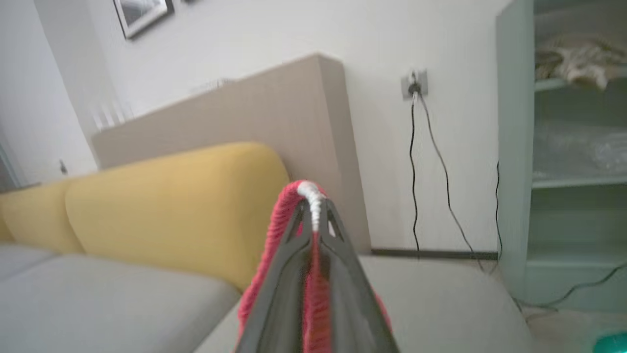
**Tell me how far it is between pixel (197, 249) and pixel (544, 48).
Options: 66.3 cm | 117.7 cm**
117.7 cm

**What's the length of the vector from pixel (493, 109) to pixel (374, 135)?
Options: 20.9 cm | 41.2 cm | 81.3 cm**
41.2 cm

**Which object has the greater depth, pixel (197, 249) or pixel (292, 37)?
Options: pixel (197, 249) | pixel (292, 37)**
pixel (292, 37)

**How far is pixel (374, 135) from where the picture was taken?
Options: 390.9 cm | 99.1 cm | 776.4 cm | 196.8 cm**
99.1 cm

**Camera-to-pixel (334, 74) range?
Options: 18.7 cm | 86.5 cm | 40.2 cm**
86.5 cm

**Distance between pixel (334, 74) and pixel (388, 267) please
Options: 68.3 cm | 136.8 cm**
68.3 cm

